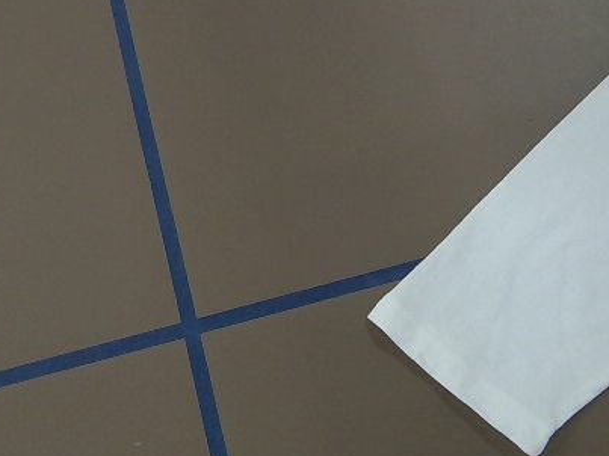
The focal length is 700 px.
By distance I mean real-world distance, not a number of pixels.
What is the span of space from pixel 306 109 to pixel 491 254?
16.0cm

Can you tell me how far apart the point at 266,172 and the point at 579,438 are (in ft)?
0.849

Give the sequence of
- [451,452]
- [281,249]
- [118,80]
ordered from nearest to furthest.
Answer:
1. [451,452]
2. [281,249]
3. [118,80]

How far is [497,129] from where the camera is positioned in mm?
483

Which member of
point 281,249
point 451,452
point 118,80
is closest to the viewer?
point 451,452

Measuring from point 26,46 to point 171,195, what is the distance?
15.7cm

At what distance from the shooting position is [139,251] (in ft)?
1.505

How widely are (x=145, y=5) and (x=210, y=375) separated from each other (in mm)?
271

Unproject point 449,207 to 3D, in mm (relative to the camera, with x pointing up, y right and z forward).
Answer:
(14, 97, 466)

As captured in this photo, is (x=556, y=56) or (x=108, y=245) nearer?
(x=108, y=245)

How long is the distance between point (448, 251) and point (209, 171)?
0.550 feet

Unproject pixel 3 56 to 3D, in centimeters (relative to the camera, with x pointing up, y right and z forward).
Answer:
(12.1, -21.2, 50.2)

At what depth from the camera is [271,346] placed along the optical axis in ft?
1.441

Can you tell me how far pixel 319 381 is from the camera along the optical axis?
432mm

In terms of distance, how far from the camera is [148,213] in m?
0.467

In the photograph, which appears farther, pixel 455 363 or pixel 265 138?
pixel 265 138

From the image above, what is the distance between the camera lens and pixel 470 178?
1.550 ft

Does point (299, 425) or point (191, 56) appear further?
point (191, 56)

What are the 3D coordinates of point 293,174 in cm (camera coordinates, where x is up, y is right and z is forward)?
(3.6, -0.7, 47.4)

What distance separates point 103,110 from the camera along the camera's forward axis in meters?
0.489

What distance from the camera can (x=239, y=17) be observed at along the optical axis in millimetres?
511

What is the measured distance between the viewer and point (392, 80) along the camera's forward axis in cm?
49.5

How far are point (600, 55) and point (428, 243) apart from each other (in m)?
0.192
